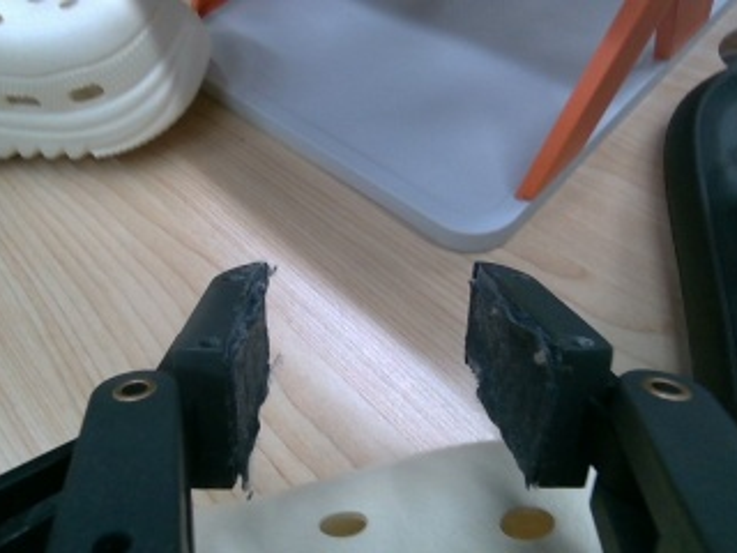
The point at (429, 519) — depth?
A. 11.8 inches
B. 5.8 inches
B
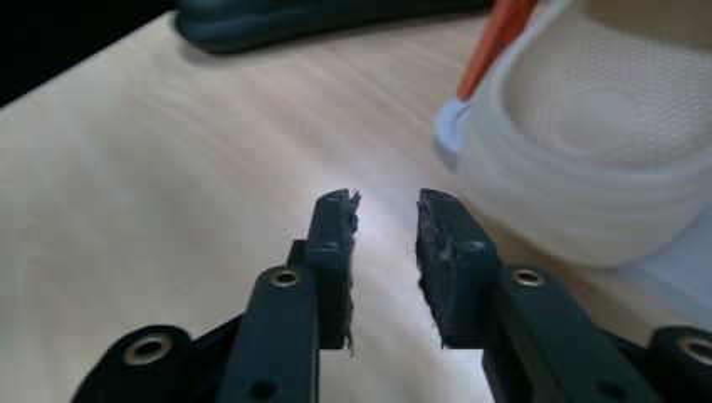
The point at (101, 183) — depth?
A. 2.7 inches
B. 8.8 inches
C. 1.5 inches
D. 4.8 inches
B
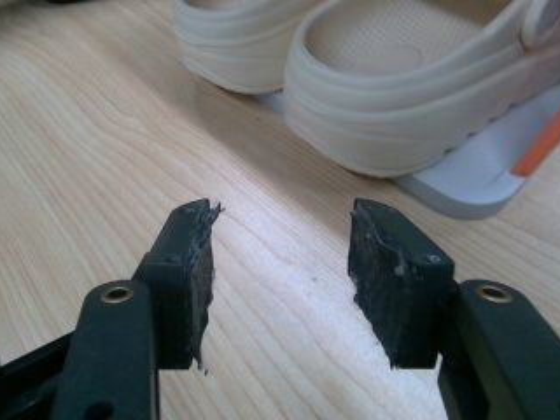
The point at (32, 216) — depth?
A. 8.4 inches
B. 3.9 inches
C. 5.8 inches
A
